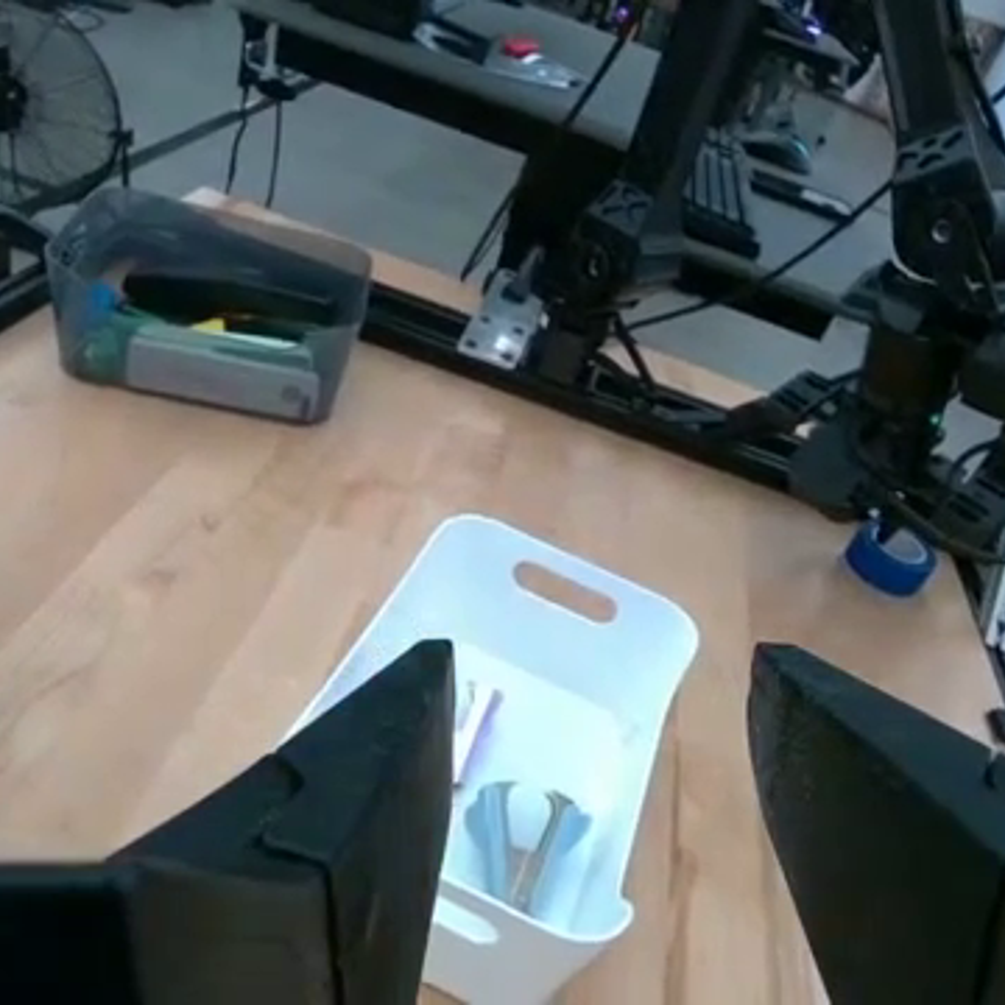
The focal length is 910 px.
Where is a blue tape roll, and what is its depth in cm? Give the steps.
Position in the image: (894, 554)
Edge pixels: (856, 535), (922, 581)
Size in the image = sqrt((922 - 856)^2 + (581 - 535)^2) = 80 px
Real size: about 5.8 cm
Depth = focal length * real size / size in the image = 910 * 5.8 / 80 = 66.0 cm
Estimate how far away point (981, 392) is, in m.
0.52
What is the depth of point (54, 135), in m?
2.40
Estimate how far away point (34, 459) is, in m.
0.52
